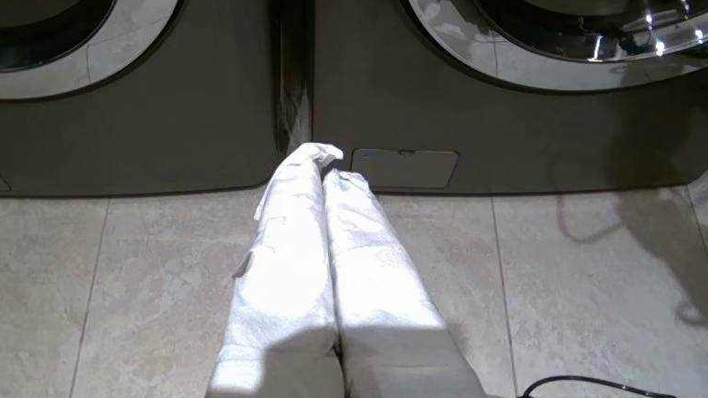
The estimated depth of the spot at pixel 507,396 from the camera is 0.944 m.
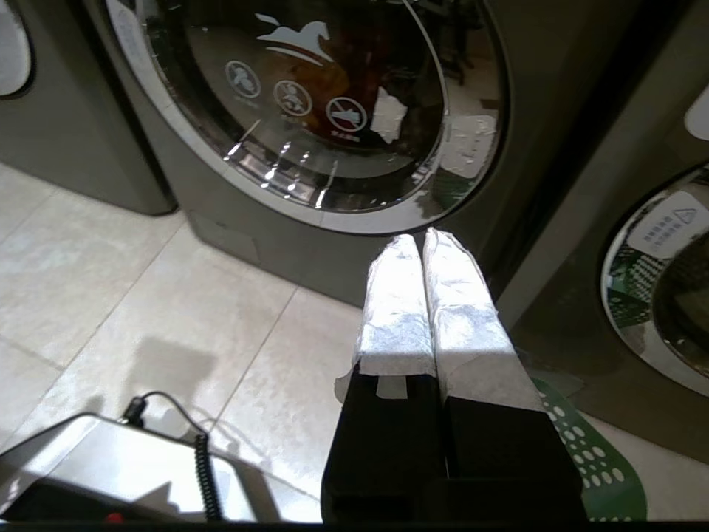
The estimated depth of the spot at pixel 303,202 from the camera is 0.806 m.
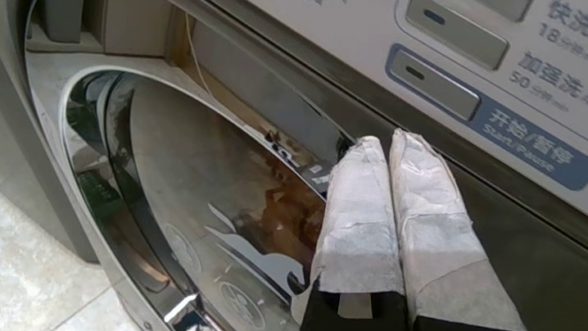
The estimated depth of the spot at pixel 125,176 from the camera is 0.552 m.
